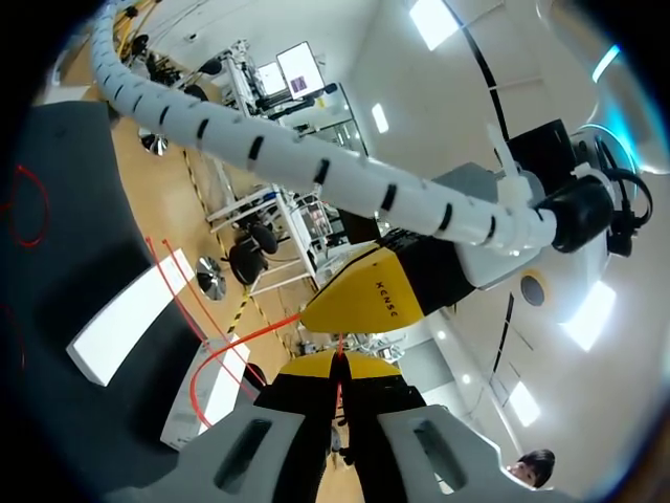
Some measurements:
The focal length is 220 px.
Is the spot at pixel (196, 206) more in the foreground than the spot at pixel (400, 341)? Write 1 for yes and 0 for no. -> 1
Is the spot at pixel (417, 333) more in the foreground than the spot at pixel (202, 175)? Write 1 for yes and 0 for no. -> 0
Is the spot at pixel (443, 169) more in the foreground than the spot at pixel (312, 111)? Write 1 for yes and 0 for no. -> 1
How far back from the lens is the spot at pixel (213, 126)? Measure in centimetres. Digits only. -> 6
how far between the spot at pixel (312, 111) and the spot at pixel (213, 126)
Measure in centimetres. Digits only. -> 584
